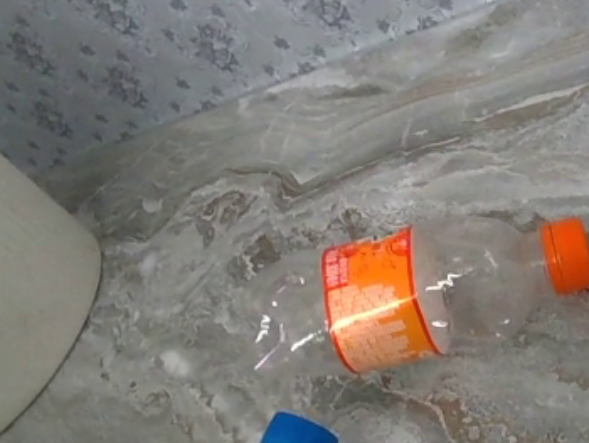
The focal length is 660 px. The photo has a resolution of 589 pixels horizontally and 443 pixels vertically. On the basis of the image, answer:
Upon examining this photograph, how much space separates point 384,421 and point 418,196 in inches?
5.32

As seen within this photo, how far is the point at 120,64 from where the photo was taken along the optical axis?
2.079 ft

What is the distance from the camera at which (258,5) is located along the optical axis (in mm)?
540

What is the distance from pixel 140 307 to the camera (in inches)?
18.49

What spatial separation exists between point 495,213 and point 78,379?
30.2cm

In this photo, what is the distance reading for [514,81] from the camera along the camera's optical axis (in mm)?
382

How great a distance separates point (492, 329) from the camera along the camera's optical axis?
0.882 ft

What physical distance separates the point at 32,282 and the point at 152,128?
0.831 ft

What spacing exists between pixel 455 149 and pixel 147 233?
0.26 m

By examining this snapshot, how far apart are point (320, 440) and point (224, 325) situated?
153 mm

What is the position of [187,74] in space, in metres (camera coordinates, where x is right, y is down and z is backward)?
(-0.093, -0.130, -0.620)

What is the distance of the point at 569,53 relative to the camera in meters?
0.37

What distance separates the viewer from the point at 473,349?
28.4cm

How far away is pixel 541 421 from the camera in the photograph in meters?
0.24

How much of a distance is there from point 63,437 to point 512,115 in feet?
1.11

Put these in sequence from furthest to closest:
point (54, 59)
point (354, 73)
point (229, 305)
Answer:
1. point (54, 59)
2. point (354, 73)
3. point (229, 305)

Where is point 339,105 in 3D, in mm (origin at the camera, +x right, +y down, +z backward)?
(33, -83, -479)

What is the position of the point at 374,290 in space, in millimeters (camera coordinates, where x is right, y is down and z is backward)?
(33, 29, -271)

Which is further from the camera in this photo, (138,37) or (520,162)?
(138,37)

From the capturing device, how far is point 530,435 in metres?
0.24

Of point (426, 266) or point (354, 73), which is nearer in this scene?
point (426, 266)

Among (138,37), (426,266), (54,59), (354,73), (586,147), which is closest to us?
(426,266)

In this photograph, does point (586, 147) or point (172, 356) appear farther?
point (172, 356)
